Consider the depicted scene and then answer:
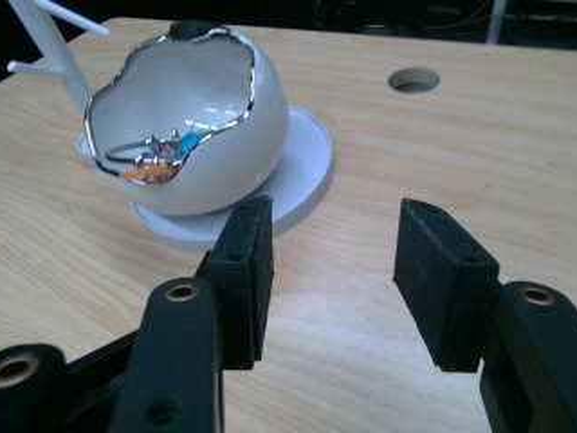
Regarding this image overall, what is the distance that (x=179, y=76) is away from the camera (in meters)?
0.296

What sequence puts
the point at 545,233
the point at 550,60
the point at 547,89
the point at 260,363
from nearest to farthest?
the point at 260,363 < the point at 545,233 < the point at 547,89 < the point at 550,60

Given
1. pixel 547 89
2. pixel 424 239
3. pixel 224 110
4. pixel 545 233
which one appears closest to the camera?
pixel 424 239

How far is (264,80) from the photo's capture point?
23.4 cm

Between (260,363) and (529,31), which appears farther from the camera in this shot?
(529,31)

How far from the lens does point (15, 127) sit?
18.20 inches

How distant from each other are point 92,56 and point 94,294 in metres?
0.425

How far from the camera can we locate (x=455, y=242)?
0.079 metres

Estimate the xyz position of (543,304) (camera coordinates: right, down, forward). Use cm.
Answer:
(4.4, 1.5, 6.5)

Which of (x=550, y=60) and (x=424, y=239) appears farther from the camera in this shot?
(x=550, y=60)

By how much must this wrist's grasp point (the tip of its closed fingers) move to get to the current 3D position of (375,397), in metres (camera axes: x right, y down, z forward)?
(0.031, 0.086, 0.085)

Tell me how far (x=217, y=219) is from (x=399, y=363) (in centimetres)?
15.3

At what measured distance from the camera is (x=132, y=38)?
585mm

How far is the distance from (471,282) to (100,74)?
0.561 metres

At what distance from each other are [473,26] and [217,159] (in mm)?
1902

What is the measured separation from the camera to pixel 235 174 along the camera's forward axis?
0.240m

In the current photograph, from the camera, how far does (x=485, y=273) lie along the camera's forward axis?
0.071 m

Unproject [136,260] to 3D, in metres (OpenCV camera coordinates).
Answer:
(-0.110, 0.032, 0.289)

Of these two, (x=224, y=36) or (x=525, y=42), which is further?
(x=525, y=42)

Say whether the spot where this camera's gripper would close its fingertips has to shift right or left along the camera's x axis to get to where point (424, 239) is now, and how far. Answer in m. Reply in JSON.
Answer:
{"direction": "right", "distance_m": 0.017}

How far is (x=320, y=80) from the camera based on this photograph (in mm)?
413

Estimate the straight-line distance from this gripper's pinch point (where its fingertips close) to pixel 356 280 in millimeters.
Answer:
139

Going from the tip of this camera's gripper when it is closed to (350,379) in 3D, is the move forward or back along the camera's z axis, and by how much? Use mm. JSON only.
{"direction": "forward", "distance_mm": 93}

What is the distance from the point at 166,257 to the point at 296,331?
0.377 feet

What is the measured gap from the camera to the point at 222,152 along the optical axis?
22.3cm

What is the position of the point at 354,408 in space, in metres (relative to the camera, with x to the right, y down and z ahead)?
(0.033, 0.097, 0.195)

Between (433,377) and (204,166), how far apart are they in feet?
0.548
